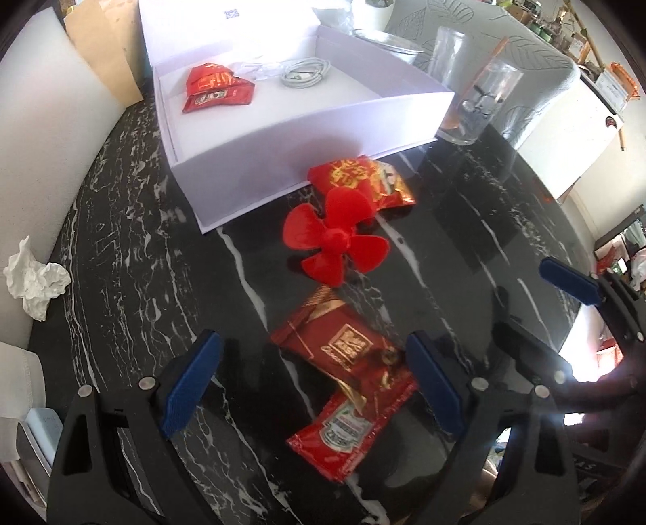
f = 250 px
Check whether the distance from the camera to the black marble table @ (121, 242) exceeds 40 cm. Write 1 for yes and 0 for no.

0

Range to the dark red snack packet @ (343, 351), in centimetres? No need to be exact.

11 cm.

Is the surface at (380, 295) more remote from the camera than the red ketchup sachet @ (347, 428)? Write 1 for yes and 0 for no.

1

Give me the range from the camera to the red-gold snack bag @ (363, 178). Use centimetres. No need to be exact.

13 cm.

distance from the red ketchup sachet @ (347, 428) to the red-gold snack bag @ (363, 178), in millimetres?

131 mm.

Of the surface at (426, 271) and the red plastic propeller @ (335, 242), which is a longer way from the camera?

The surface at (426, 271).

